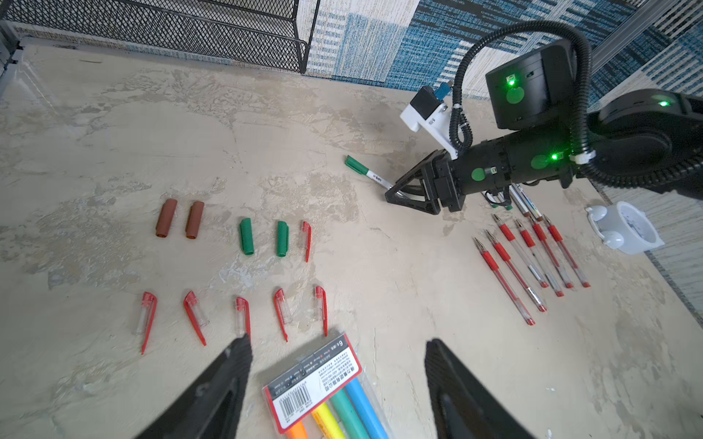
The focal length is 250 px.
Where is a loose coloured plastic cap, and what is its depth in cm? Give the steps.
Position in the image: (245, 236)
Edge pixels: (244, 218), (248, 255)
Size in pixels = √((248 − 244)² + (255 − 218)²) = 37 px
Physical size ≈ 4.3 cm
Depth = focal length × physical size ÷ size in pixels = 250 × 4.3 ÷ 37 = 29.1 cm
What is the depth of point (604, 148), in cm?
21.7
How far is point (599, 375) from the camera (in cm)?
36.6
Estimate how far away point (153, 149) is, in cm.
32.2
